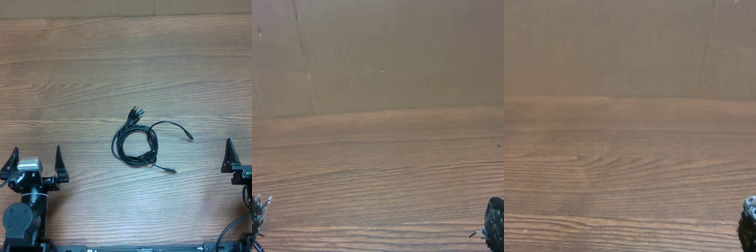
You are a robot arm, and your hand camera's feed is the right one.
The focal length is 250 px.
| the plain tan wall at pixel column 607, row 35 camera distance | 55.9 cm. |
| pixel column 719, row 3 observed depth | 52.5 cm. |
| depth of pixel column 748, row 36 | 55.5 cm. |
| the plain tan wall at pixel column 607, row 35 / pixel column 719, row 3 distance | 24.9 cm. |
